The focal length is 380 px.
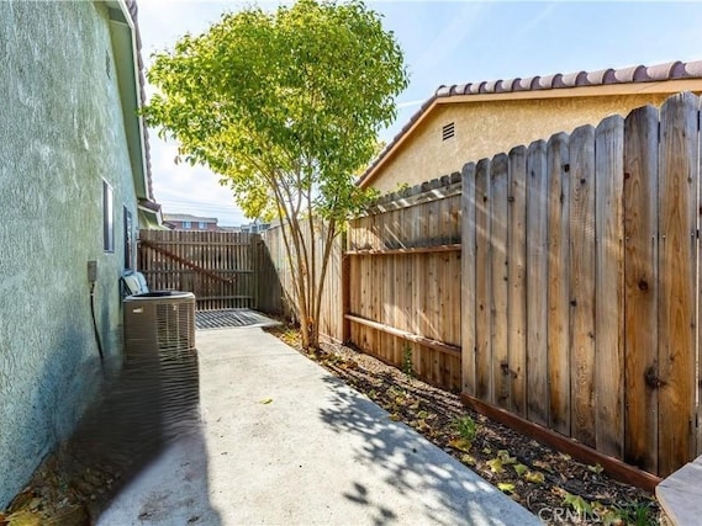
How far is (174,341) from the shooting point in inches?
164

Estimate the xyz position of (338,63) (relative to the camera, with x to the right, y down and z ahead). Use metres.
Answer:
(-0.14, -2.33, 4.46)

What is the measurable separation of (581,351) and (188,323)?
12.2 feet

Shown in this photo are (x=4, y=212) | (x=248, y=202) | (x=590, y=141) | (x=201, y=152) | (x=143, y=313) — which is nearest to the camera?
(x=4, y=212)

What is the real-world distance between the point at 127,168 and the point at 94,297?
4.31 m

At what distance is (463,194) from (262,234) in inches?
298

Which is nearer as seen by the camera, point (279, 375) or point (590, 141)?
point (590, 141)

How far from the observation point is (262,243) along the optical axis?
10.1 m

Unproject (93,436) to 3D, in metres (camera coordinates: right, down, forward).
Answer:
(-1.89, 1.28, 2.85)

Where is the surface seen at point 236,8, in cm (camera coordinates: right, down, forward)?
(-141, -315, 474)

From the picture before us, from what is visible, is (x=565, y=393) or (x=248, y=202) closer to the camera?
(x=565, y=393)

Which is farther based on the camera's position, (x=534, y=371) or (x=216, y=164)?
(x=216, y=164)

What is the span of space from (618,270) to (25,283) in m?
3.36

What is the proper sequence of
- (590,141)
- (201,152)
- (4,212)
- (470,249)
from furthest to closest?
(201,152) → (470,249) → (590,141) → (4,212)

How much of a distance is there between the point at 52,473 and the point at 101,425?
30.3 inches

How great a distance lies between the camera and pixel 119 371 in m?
4.31

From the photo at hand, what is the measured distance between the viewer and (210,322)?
8.14m

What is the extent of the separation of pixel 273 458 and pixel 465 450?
1306 mm

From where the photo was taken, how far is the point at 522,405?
2831 millimetres

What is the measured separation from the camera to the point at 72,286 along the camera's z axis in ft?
10.2

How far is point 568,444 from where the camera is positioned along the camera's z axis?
2451 mm

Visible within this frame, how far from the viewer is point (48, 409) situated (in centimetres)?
246

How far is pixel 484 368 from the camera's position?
3.20m
